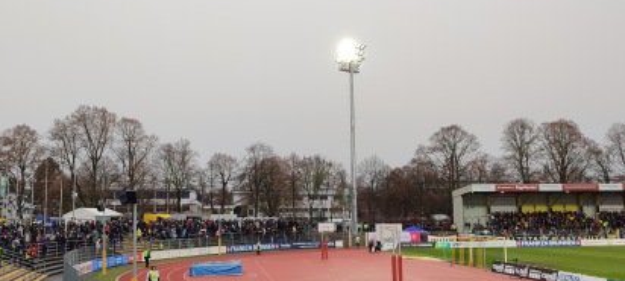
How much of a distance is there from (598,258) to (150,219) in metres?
50.4

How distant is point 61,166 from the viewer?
70.3 meters

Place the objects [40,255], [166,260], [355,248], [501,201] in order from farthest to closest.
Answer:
[501,201], [355,248], [166,260], [40,255]

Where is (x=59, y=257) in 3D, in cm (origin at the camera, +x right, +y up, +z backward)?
(-1859, -859, -4305)

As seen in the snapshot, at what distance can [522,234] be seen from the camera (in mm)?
67285

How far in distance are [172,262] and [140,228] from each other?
253 inches

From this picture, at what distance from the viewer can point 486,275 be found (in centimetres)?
3872

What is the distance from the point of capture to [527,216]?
76.5 metres

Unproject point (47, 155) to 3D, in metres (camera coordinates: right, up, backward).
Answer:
(-32.67, -1.88, -72.53)

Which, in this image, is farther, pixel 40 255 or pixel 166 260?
pixel 166 260

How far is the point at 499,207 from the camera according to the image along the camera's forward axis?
79.4 meters

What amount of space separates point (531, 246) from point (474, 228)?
12.0 meters

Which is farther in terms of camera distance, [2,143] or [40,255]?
[2,143]

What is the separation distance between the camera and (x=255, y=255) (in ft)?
180

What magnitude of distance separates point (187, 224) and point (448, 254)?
25.0m

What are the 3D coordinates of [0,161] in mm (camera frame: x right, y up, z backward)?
(-36539, -2492, -68724)

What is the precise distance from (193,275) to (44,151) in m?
42.7

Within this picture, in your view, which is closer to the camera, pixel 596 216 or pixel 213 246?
pixel 213 246

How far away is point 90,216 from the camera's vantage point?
4823cm

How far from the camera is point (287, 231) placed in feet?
212

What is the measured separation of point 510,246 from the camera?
2462 inches

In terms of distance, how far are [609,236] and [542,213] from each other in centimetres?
1174

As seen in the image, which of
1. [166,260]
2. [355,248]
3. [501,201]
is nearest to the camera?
[166,260]
